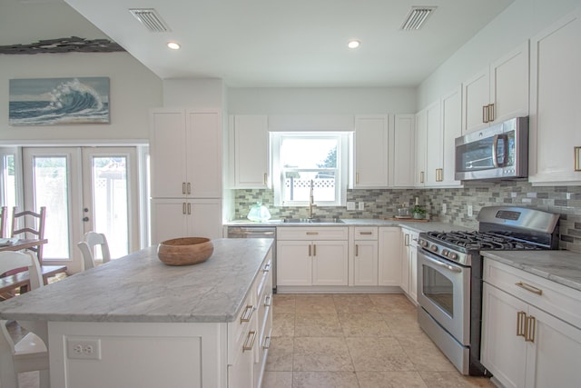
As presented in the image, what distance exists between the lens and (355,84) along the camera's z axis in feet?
11.4

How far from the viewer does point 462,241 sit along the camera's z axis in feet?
6.15

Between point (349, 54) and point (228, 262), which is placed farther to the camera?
point (349, 54)

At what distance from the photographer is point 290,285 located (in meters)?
3.21

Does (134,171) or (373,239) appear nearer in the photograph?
(373,239)

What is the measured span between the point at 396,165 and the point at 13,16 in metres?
5.68

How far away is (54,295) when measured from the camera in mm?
1014

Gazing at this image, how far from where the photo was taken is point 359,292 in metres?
3.25

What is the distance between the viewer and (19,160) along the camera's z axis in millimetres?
3744

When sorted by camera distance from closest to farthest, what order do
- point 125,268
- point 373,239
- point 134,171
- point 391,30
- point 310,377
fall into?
1. point 125,268
2. point 310,377
3. point 391,30
4. point 373,239
5. point 134,171

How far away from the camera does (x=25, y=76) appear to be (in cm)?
356

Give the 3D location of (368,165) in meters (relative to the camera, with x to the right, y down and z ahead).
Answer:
(1.07, -0.39, 3.47)

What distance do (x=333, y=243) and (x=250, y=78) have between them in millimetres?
2378

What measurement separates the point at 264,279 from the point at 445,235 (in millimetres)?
1536

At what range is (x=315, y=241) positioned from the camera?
3186mm

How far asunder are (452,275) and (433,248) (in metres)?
0.28

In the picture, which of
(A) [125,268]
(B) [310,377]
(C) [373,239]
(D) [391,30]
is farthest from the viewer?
(C) [373,239]

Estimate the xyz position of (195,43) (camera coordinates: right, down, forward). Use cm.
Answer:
(-93, -148, 247)

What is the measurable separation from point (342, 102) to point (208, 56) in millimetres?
1853

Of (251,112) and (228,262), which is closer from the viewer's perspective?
(228,262)

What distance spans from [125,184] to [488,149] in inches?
174

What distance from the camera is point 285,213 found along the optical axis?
3.74 meters

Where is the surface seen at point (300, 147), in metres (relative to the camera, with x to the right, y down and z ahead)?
(0.14, -0.70, 3.81)
